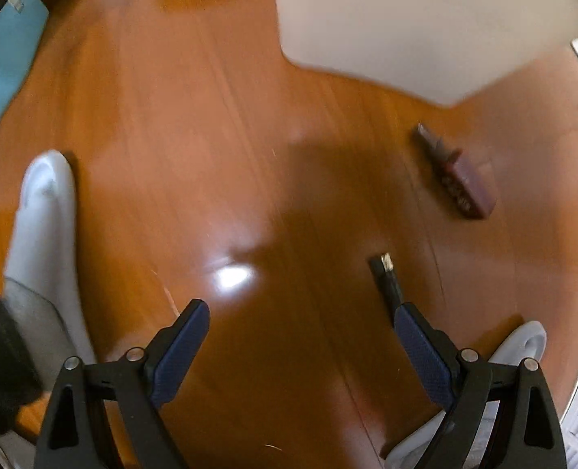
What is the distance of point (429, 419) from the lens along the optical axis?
235 mm

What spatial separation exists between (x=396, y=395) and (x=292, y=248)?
22.2 cm

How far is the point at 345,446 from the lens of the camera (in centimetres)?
23.6

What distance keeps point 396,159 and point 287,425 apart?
322 mm

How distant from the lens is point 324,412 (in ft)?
0.764

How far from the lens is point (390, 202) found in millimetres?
224

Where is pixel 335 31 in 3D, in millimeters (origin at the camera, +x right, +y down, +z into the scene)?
(37, -172, 156)

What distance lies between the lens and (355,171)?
0.223m

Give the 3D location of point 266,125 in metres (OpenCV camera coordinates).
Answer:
(-0.022, -0.103, 0.220)

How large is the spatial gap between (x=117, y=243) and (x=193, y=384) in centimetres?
17.7

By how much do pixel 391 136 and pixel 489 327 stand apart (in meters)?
0.275

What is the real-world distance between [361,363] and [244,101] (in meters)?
0.294

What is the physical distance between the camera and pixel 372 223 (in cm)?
22.5

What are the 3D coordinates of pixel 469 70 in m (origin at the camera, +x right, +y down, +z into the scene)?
(0.160, -0.148, 0.141)

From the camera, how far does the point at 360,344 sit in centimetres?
23.0

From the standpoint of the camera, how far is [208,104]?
0.714ft

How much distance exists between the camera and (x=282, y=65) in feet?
0.713

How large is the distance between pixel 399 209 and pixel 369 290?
3.30 inches
